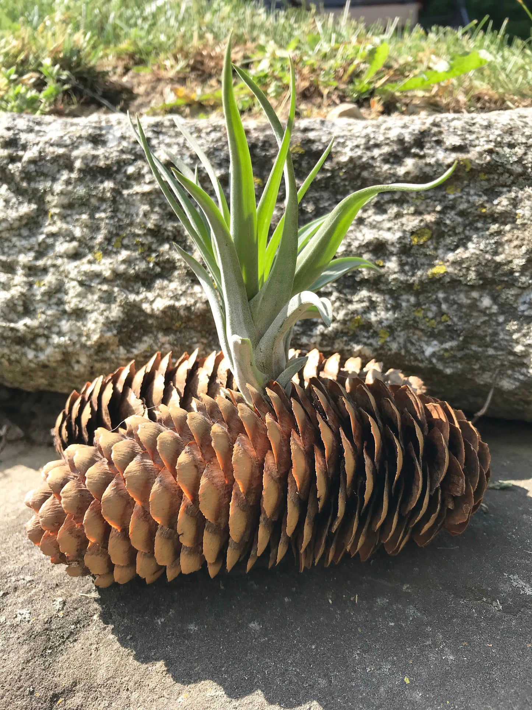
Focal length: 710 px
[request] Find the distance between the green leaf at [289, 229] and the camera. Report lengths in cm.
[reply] approx. 19.7 cm
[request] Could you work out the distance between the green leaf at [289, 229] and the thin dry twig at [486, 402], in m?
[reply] approx. 0.122 m
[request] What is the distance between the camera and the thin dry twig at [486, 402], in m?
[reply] approx. 0.274 m
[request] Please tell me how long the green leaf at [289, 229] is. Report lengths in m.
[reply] approx. 0.078 m
